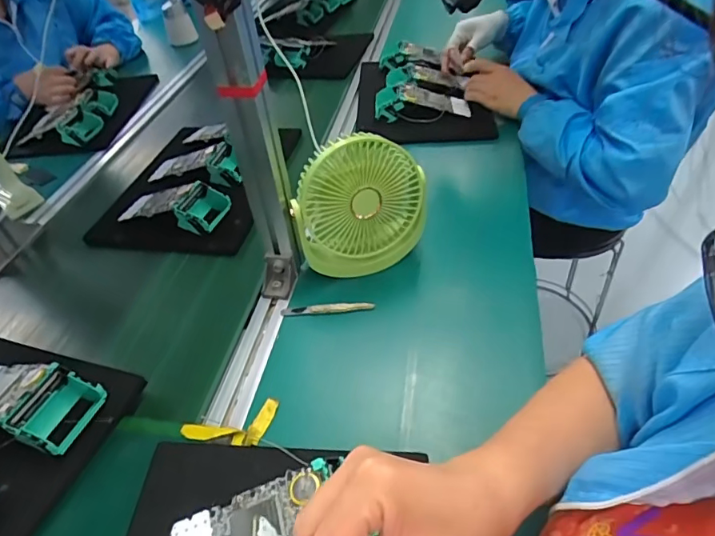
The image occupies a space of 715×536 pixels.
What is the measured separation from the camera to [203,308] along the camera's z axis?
0.665 m

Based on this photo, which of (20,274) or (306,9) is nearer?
(20,274)

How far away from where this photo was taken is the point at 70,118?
0.950 metres

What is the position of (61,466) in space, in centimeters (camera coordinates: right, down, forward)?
(-28.0, 18.7, 45.8)

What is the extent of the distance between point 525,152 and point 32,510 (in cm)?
86.6

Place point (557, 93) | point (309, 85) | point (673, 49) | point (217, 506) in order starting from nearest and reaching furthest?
point (217, 506), point (673, 49), point (557, 93), point (309, 85)

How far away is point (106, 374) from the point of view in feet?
1.714

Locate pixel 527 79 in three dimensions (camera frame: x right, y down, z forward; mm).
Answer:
(300, -333, 876)

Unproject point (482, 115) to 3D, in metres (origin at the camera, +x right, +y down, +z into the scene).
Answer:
(0.225, -0.274, 0.888)

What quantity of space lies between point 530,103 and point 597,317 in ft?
2.210

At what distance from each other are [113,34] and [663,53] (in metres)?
1.296

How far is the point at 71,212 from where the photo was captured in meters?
1.005

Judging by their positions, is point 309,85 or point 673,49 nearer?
point 673,49

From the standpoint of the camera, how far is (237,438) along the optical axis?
46.7cm

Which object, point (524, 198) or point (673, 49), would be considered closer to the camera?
point (673, 49)

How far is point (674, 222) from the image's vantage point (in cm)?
111.0

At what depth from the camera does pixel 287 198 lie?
581 mm

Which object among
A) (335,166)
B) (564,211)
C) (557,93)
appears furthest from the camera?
(564,211)

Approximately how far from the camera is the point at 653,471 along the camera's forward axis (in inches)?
10.24

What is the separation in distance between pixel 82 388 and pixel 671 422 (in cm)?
49.9

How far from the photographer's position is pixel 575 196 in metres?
0.904

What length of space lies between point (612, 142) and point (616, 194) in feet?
0.262

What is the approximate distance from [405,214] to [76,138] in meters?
0.714
